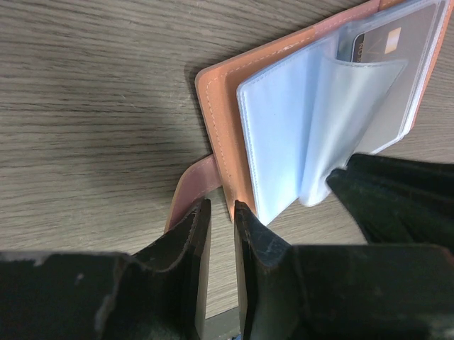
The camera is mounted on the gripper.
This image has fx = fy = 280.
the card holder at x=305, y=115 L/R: right
